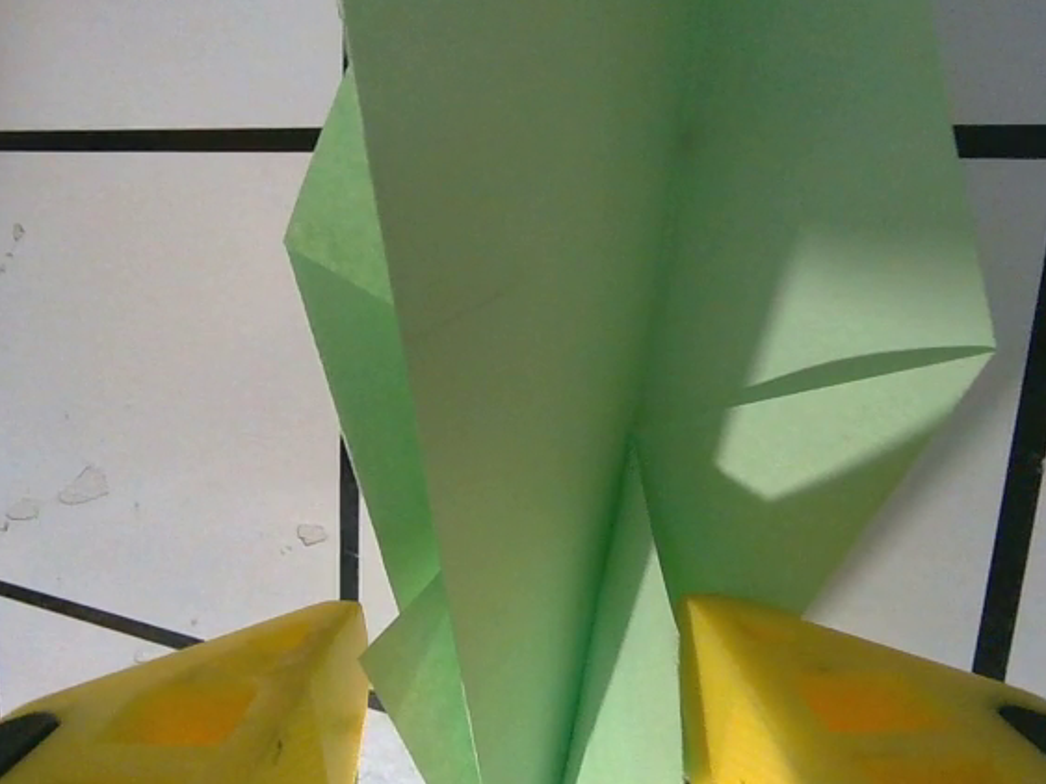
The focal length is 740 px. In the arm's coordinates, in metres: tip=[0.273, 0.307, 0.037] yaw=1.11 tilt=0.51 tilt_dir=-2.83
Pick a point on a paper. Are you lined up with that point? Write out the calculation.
Paper: at (792, 277)
Going straight down, the gripper lands at: (517, 639)
Error right in the image ≈ 0.031 m
Error up in the image ≈ 0.045 m
Image right, in the arm's axes = (cos(yaw), sin(yaw)) = (cos(1.11), sin(1.11)) = (0.445, 0.896)
Image up, in the arm's axes = (-sin(yaw), cos(yaw)) = (-0.896, 0.445)
Move = error right × image right + error up × image up = 0.031 × (0.445, 0.896) + 0.045 × (-0.896, 0.445) = (-0.027, 0.048) m
Goal = tip + move = (0.273, 0.307) + (-0.027, 0.048) = (0.246, 0.355) m
Length of the move = √((-0.027)² + 0.048²) = 0.055 m
Lined up (within 0.02 m)? 0.055 ≥ 0.02, so no
